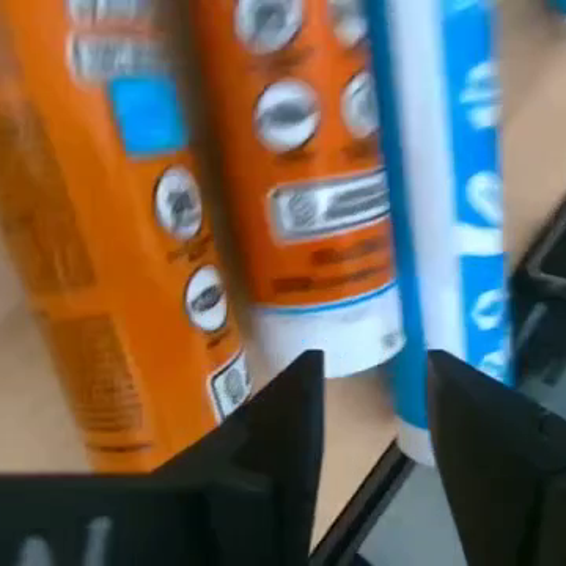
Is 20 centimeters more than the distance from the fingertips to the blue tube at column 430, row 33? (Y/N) Y
